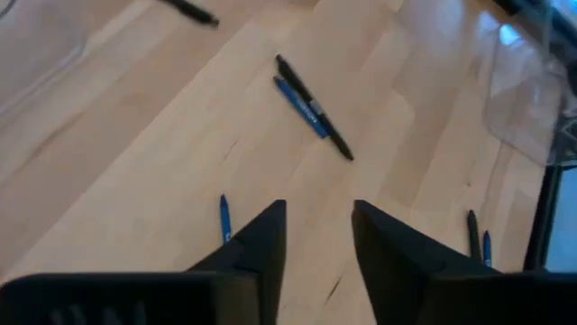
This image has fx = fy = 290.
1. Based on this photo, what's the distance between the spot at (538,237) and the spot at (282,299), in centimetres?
37.6 centimetres
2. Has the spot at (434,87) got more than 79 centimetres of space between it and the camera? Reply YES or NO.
NO
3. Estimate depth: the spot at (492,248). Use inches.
14.8 inches
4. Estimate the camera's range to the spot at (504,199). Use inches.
15.9 inches
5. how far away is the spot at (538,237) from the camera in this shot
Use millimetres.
402 millimetres
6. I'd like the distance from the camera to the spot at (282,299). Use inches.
10.7 inches
